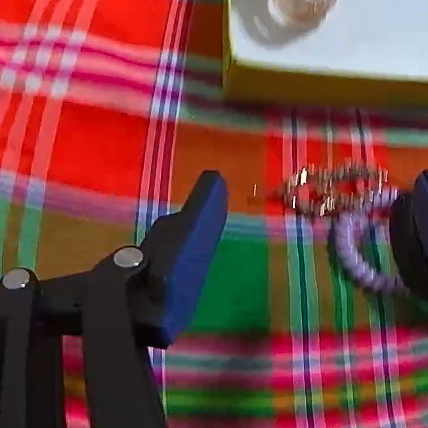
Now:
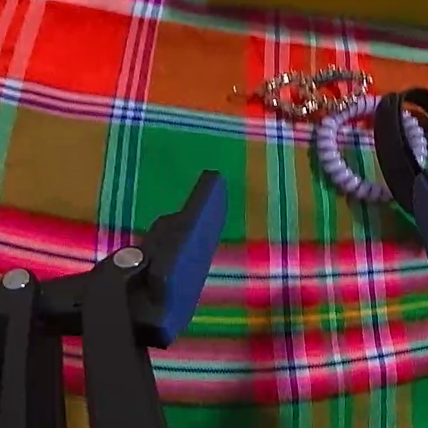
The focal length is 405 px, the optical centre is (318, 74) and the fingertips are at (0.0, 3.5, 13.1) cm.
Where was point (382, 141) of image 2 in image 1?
[396, 235]
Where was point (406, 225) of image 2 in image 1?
[419, 313]
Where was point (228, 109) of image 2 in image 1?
[249, 210]
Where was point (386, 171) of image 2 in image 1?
[400, 262]
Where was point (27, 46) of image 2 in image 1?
[46, 146]
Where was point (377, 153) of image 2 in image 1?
[391, 246]
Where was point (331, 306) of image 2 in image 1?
[349, 386]
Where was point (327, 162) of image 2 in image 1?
[345, 258]
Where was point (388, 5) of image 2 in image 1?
[402, 95]
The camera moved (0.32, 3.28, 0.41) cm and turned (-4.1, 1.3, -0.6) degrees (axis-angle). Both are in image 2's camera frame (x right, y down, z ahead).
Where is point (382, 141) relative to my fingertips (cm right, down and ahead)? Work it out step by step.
Match in image 1: (396, 235)
Lens distortion: too large to triangulate
Depth by eye ≈ 16.7 cm
Right of the camera = (x − centre x) × depth / focal length = (382 − 318) × 16.7 / 405 = 2.6 cm
Down from the camera = (y − centre y) × depth / focal length = (141 − 74) × 16.7 / 405 = 2.8 cm
From the fingertips = (right, down, depth) − fingertips = (2.6, 2.8, 16.7) − (0.0, 3.5, 13.1) = (2.6, -0.7, 3.6) cm
Between the fingers? no
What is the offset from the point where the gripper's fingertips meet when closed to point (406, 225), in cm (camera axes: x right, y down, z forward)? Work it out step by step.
Match in image 1: (419, 313)
Lens distortion: too large to triangulate
Depth by eye ≈ 16.8 cm
Right of the camera ≈ 3.9 cm
Down from the camera ≈ 6.7 cm
From the fingertips = (right, down, depth) − fingertips = (3.9, 6.7, 16.8) − (0.0, 3.5, 13.1) = (3.9, 3.2, 3.7) cm
Between the fingers? no
